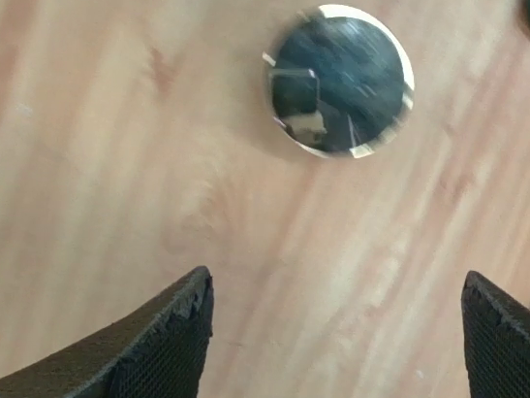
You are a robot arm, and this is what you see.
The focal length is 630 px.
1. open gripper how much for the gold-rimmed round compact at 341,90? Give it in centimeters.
5 cm
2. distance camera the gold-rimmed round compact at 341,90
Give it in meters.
0.23 m
